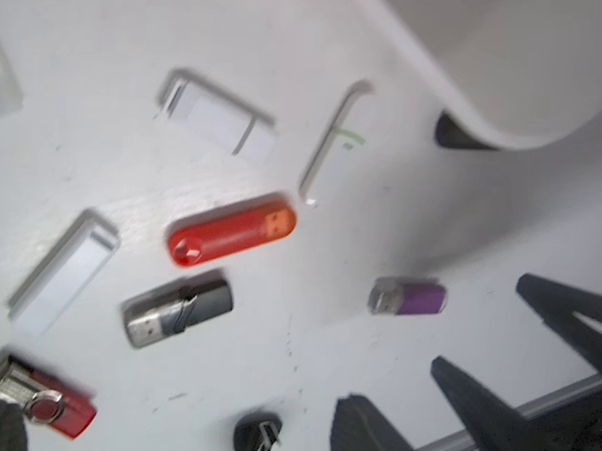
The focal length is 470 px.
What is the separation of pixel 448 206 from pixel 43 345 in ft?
0.734

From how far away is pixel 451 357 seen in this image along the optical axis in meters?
0.358

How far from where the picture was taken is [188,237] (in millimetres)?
215

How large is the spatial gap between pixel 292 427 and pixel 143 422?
9.8 centimetres

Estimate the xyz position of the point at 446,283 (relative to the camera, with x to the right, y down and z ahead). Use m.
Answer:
(0.082, 0.030, 0.321)

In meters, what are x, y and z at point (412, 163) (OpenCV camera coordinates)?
(0.054, -0.032, 0.265)

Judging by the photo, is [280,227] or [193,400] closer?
[280,227]

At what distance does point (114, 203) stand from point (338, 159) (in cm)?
10.8

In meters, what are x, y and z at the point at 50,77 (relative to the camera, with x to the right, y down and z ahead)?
(-0.095, -0.053, 0.160)

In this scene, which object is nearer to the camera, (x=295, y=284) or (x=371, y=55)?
(x=371, y=55)

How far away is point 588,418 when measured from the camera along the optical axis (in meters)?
0.456

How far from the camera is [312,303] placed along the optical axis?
27.7cm

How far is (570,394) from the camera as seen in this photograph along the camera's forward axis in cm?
44.7

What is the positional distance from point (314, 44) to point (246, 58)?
0.032 meters

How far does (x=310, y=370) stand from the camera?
0.302 m

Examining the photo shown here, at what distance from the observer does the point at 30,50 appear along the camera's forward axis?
0.152 meters

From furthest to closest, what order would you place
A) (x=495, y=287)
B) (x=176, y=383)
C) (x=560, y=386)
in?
(x=560, y=386)
(x=495, y=287)
(x=176, y=383)

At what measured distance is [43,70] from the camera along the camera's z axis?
0.518 ft

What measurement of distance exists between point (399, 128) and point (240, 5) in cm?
10.4

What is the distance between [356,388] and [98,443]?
0.520 ft

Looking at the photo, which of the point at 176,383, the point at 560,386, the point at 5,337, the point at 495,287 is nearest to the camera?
the point at 5,337

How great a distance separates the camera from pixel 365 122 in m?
0.237
